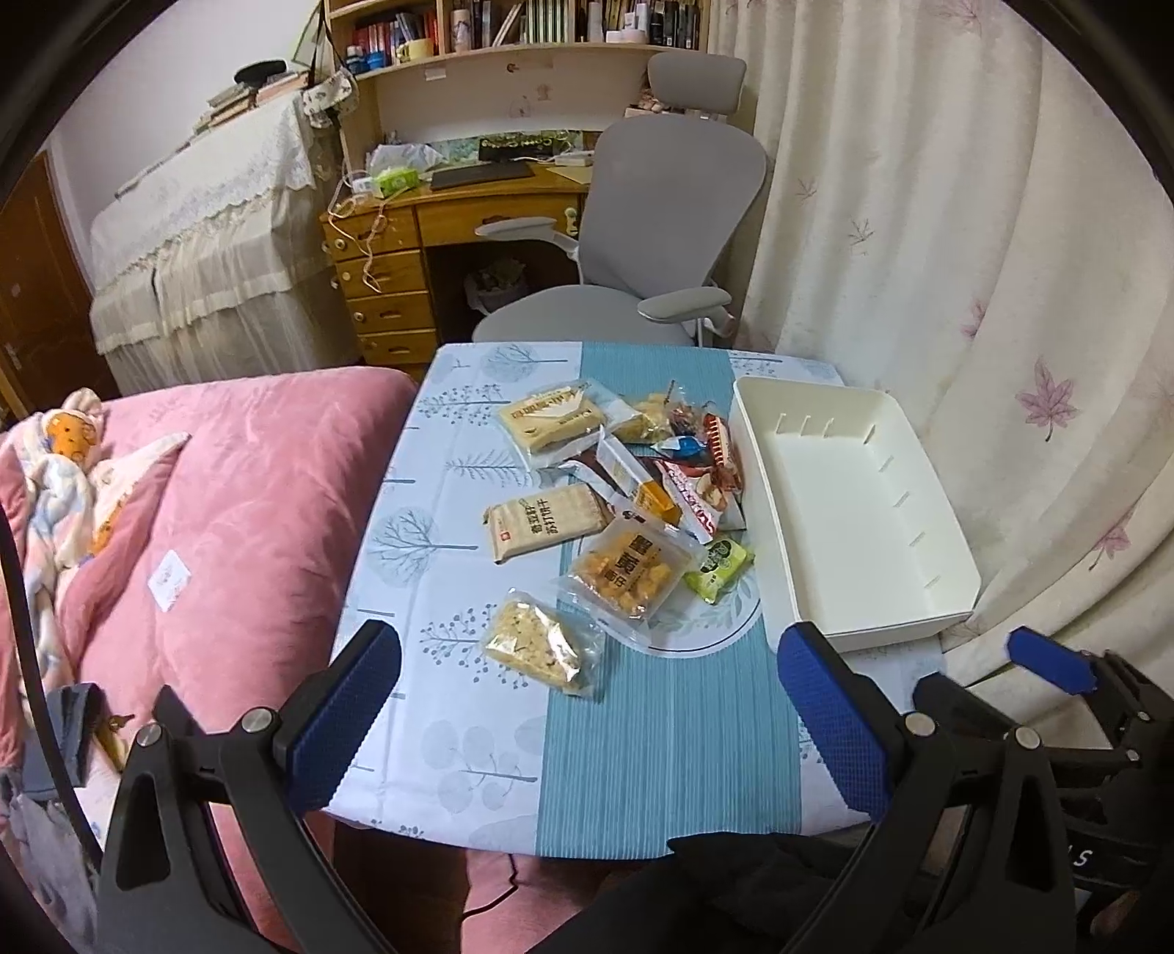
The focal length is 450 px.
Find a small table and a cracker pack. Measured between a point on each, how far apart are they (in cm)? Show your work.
Small table: pixel (660, 734), depth ≈ 34.7 cm
Cracker pack: pixel (547, 519), depth ≈ 46.3 cm
Offset across the image ≈ 20.9 cm
Depth offset = 46.3 - 34.7 = 11.6 cm
Distance = √(offset across the image² + depth offset²) = √(20.9² + 11.6²) = 23.9 cm
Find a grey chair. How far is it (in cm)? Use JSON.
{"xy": [646, 243], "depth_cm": 92.5}
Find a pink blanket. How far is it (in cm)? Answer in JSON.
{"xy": [249, 514], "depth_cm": 62.4}
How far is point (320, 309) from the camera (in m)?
1.292
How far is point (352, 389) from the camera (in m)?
0.790
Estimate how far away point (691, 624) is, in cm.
40.9
